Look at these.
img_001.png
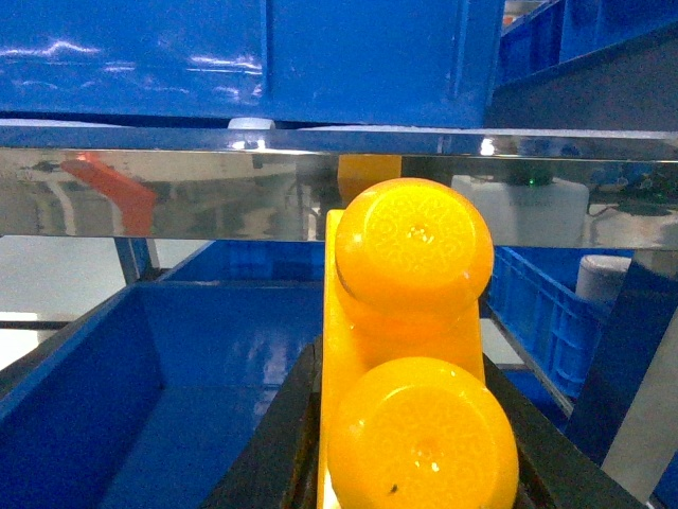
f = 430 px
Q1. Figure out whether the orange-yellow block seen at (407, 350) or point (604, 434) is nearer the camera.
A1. The orange-yellow block seen at (407, 350), I think.

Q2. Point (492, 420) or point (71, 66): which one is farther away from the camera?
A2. Point (71, 66), I'd say.

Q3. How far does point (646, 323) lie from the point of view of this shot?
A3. Point (646, 323) sits about 202 mm away.

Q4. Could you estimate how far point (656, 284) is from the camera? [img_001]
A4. Approximately 196 mm.

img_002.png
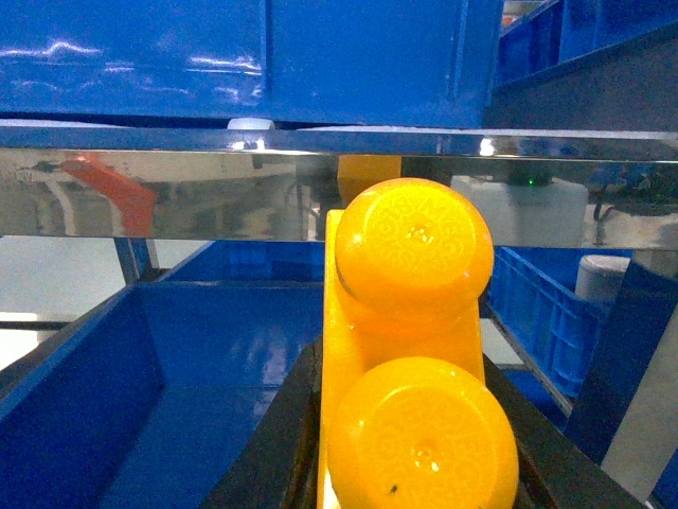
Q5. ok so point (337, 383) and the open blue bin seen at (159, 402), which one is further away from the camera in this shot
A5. The open blue bin seen at (159, 402) is more distant.

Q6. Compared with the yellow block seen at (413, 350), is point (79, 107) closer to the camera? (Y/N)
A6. N.

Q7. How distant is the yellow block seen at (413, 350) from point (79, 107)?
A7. The distance is about 247 mm.

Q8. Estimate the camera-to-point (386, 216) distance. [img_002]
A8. Point (386, 216) sits about 65 mm away.

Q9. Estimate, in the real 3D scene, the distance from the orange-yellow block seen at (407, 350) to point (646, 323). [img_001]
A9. 186 mm

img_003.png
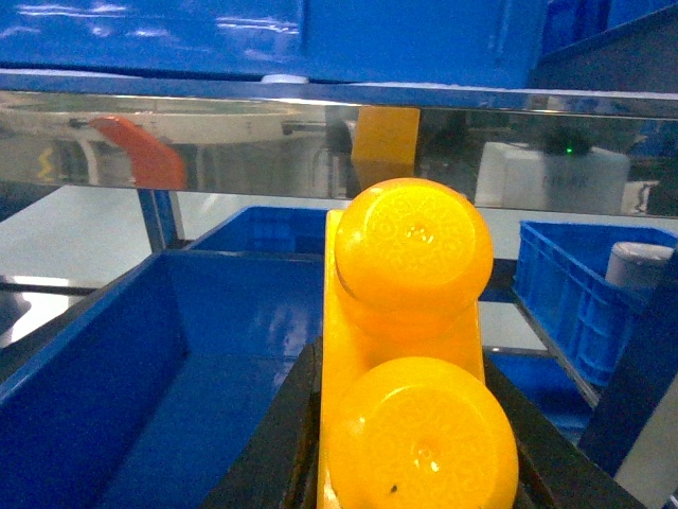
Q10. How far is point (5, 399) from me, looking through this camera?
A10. Depth: 330 mm.

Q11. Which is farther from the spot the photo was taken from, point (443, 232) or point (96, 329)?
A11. Point (96, 329) is the more distant one.

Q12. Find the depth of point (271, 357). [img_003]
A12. Around 648 mm.

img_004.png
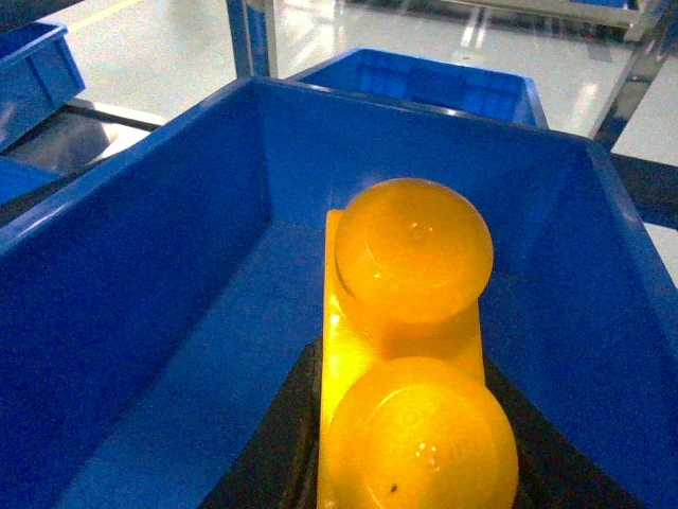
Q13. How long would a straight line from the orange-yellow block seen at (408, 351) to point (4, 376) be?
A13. ~250 mm

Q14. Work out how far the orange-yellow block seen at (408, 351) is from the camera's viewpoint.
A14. I'd say 71 mm.

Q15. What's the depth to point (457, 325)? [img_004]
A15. It's about 72 mm away.

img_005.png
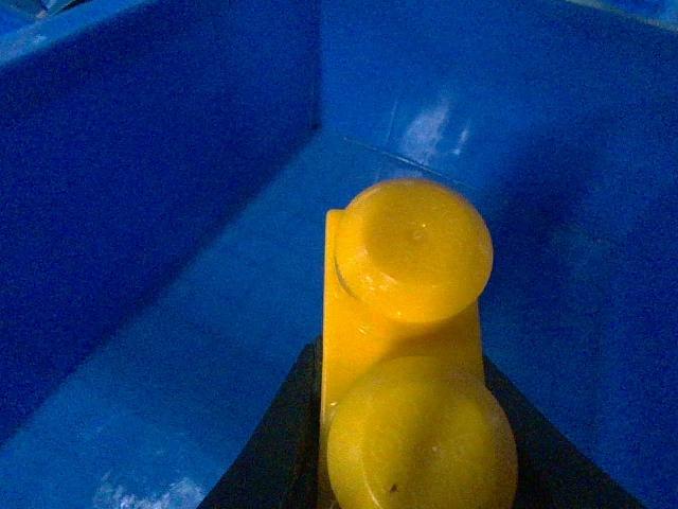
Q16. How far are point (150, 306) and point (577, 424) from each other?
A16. Looks like 292 mm.

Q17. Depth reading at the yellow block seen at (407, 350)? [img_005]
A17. Somewhere near 74 mm.

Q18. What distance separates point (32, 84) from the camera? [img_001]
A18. 229 mm or so.

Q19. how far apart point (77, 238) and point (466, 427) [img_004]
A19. That's roughly 264 mm.

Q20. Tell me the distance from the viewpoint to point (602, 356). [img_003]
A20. Close to 620 mm.

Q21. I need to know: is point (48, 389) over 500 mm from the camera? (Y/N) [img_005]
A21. N.

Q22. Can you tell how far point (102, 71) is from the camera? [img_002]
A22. Approximately 228 mm.

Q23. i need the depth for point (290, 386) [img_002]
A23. Roughly 73 mm.

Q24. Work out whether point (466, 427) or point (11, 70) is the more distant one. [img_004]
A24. My answer is point (11, 70).

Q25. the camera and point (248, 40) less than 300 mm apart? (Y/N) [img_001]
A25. Y.

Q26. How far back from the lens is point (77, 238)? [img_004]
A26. It's 251 mm away.

